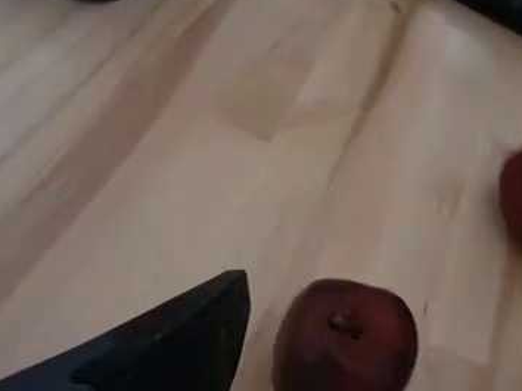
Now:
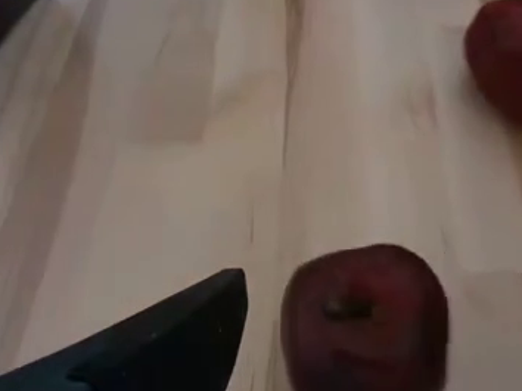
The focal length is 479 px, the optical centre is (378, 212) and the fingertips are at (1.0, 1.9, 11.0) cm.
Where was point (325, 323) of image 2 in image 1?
[326, 329]
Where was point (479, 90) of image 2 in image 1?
[500, 207]
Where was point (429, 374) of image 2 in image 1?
out of view
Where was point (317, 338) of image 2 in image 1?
[316, 337]
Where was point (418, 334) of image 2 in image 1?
[389, 368]
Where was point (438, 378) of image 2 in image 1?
out of view
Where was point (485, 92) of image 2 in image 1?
[503, 211]
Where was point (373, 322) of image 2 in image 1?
[360, 344]
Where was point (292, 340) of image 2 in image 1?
[295, 331]
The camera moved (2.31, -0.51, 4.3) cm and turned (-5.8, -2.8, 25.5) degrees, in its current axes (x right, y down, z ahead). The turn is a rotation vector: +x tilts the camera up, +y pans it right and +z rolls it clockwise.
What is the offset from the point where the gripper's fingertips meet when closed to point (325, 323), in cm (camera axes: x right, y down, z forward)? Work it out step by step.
In image 1: (326, 329)
Lens distortion: small
With the camera's turn undone = (326, 329) rotated by (5.8, 2.8, -25.5) degrees = (393, 286)
Parallax in x = 393 - 325 = 68 px
Pixels from centre = 393 - 378 = 15 px
Depth = (focal length * move right - pixels from centre * move ahead) / parallax = (479 * 2.31 - 15 * 4.3) / 68 = (1106.49 - 64.5) / 68 = 1041.99 / 68 = 15.3 cm
Right of the camera = (x - centre x) * depth / focal length = (325 - 378) * 15.3 / 479 = -1.7 cm
Down from the camera = (y - centre y) * depth / focal length = (323 - 212) * 15.3 / 479 = 3.5 cm
Offset = (right, down, depth) - fingertips = (-1.7, 3.5, 15.3) - (1.0, 1.9, 11.0) = (-2.7, 1.6, 4.3) cm
Between the fingers? no
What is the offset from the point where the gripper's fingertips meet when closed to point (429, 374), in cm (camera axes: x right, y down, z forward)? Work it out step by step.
In image 1: out of view, so can't triangulate
Depth ~ 15.2 cm
Right of the camera = (x - centre x) * depth / focal length = (429 - 378) * 15.2 / 479 = 1.6 cm
Down from the camera = (y - centre y) * depth / focal length = (374 - 212) * 15.2 / 479 = 5.1 cm
Offset = (right, down, depth) - fingertips = (1.6, 5.1, 15.2) - (1.0, 1.9, 11.0) = (0.6, 3.2, 4.2) cm
Between the fingers? no
